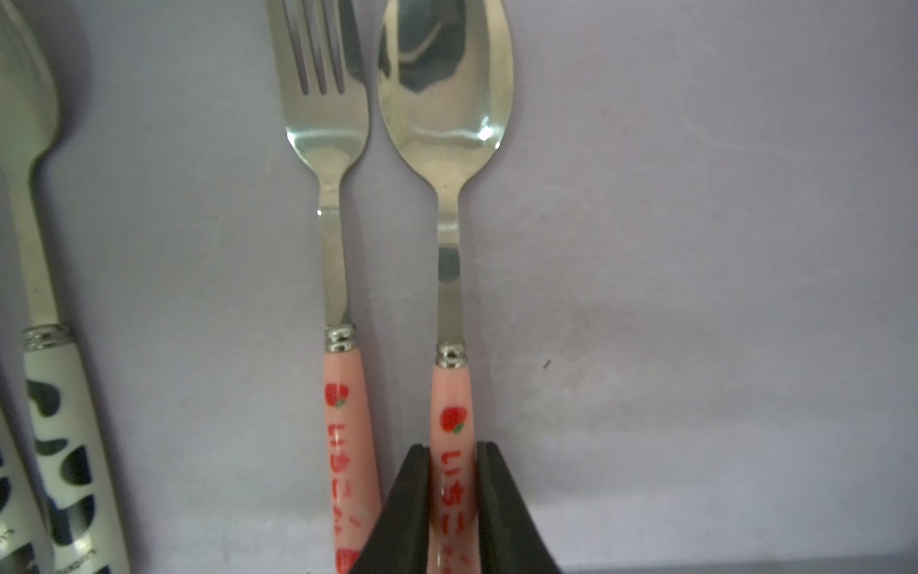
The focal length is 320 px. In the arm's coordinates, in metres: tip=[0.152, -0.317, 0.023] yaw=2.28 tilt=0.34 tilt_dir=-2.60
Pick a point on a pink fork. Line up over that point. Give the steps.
Pink fork: at (333, 238)
Spot straight below the gripper: (454, 462)
Gap right in the picture ~ -0.034 m
Gap up in the picture ~ 0.062 m
Picture right, in the arm's axes = (cos(yaw), sin(yaw)) = (cos(2.28), sin(2.28)) = (-0.651, 0.759)
Picture up, in the arm's axes = (-sin(yaw), cos(yaw)) = (-0.759, -0.651)
Move = gap right * picture right + gap up * picture up = -0.034 * (-0.651, 0.759) + 0.062 * (-0.759, -0.651) = (-0.025, -0.066) m
New position = tip + move = (0.152, -0.317) + (-0.025, -0.066) = (0.127, -0.383) m
Distance to move = sqrt((-0.025)**2 + (-0.066)**2) = 0.071 m
Already lined up (within 0.02 m)? 0.071 >= 0.02, so no
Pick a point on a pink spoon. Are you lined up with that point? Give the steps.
Pink spoon: at (449, 238)
Spot straight below the gripper: (454, 462)
Gap right in the picture ~ -0.001 m
Gap up in the picture ~ 0.062 m
Picture right, in the arm's axes = (cos(yaw), sin(yaw)) = (cos(2.28), sin(2.28)) = (-0.651, 0.759)
Picture up, in the arm's axes = (-sin(yaw), cos(yaw)) = (-0.759, -0.651)
Move = gap right * picture right + gap up * picture up = -0.001 * (-0.651, 0.759) + 0.062 * (-0.759, -0.651) = (-0.046, -0.041) m
New position = tip + move = (0.152, -0.317) + (-0.046, -0.041) = (0.106, -0.358) m
Distance to move = sqrt((-0.046)**2 + (-0.041)**2) = 0.062 m
Lined up (within 0.02 m)? 0.062 >= 0.02, so no
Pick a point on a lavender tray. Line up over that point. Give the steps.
Lavender tray: at (696, 298)
Spot straight below the gripper: (454, 462)
Gap right in the picture ~ 0.076 m
Gap up in the picture ~ 0.044 m
Picture right, in the arm's axes = (cos(yaw), sin(yaw)) = (cos(2.28), sin(2.28)) = (-0.651, 0.759)
Picture up, in the arm's axes = (-sin(yaw), cos(yaw)) = (-0.759, -0.651)
Move = gap right * picture right + gap up * picture up = 0.076 * (-0.651, 0.759) + 0.044 * (-0.759, -0.651) = (-0.083, 0.029) m
New position = tip + move = (0.152, -0.317) + (-0.083, 0.029) = (0.069, -0.288) m
Distance to move = sqrt((-0.083)**2 + 0.029**2) = 0.088 m
Already lined up (within 0.02 m)? 0.088 >= 0.02, so no
